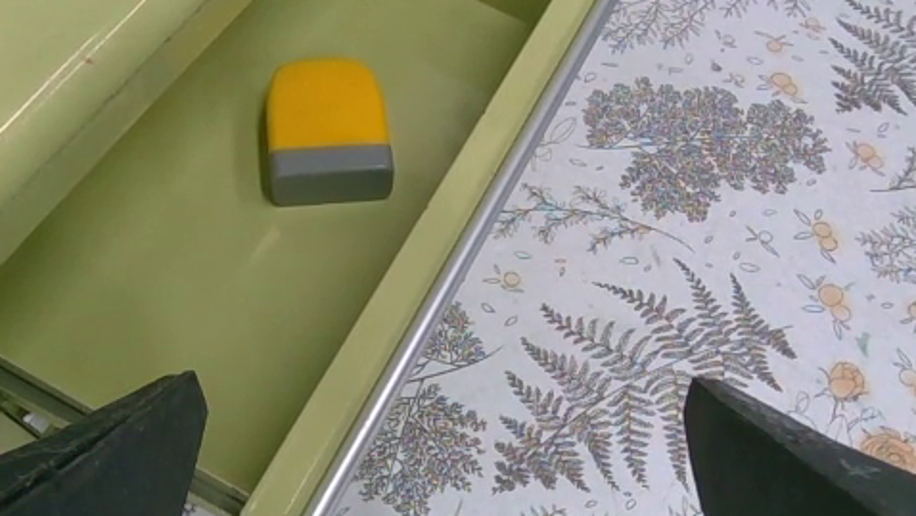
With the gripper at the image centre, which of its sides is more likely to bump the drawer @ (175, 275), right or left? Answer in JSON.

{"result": "left"}

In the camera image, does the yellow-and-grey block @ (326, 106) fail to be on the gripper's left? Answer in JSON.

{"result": "no"}

